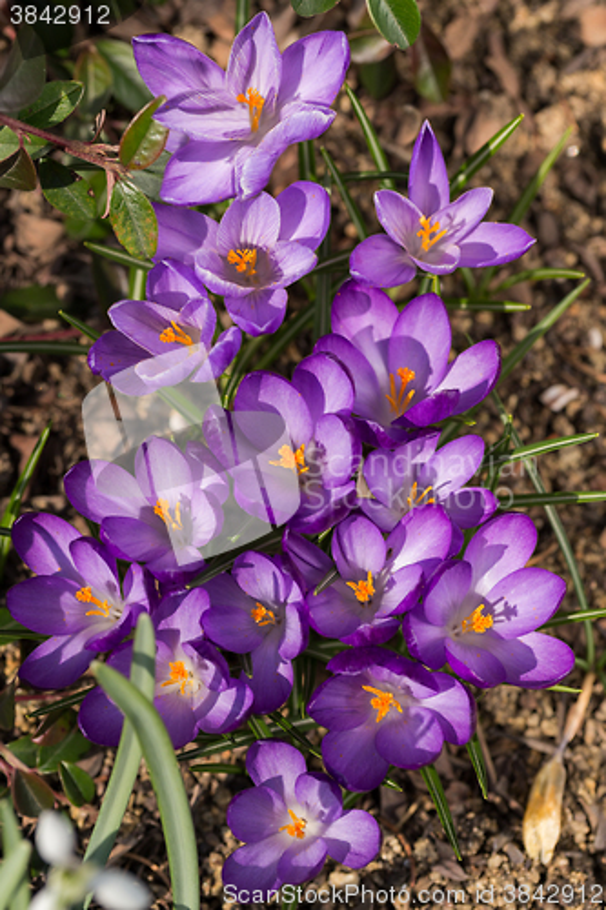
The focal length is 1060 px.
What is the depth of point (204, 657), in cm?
28.5
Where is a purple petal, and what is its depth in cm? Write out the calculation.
Pixel: (428, 173)
Opposite edges: (426, 121), (430, 213)
Span in the image = √((430 − 426)² + (213 − 121)²) = 92 px
True span ≈ 2.9 cm
Depth = focal length × true span ÷ span in the image = 1060 × 2.9 ÷ 92 = 33.4 cm
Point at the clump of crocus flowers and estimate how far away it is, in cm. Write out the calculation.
Pixel: (292, 472)
Opposite edges: (262, 13), (313, 872)
Span in the image = √((313 − 262)² + (872 − 13)²) = 861 px
True span ≈ 24.4 cm
Depth = focal length × true span ÷ span in the image = 1060 × 24.4 ÷ 861 = 30.0 cm
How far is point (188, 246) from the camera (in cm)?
32.2
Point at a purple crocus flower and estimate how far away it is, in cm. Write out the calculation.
Pixel: (239, 106)
Opposite edges: (170, 144), (348, 48)
Span in the image = √((348 − 170)² + (144 − 48)²) = 202 px
True span ≈ 6.1 cm
Depth = focal length × true span ÷ span in the image = 1060 × 6.1 ÷ 202 = 32.0 cm
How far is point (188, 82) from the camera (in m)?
0.319
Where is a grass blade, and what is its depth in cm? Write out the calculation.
Pixel: (539, 330)
Opposite edges: (499, 381), (588, 279)
Span in the image = √((588 − 499)² + (381 − 279)²) = 135 px
True span ≈ 4.9 cm
Depth = focal length × true span ÷ span in the image = 1060 × 4.9 ÷ 135 = 38.5 cm
